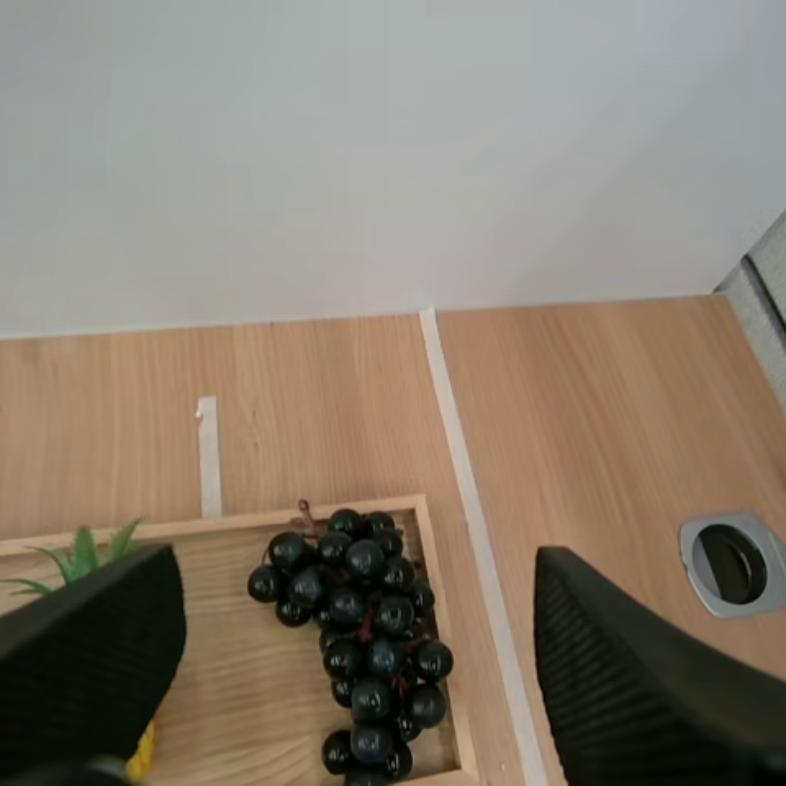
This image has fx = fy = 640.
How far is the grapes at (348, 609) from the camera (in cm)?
34.4
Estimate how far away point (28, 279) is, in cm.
38.1
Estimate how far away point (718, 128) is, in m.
0.377
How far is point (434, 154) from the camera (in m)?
0.355
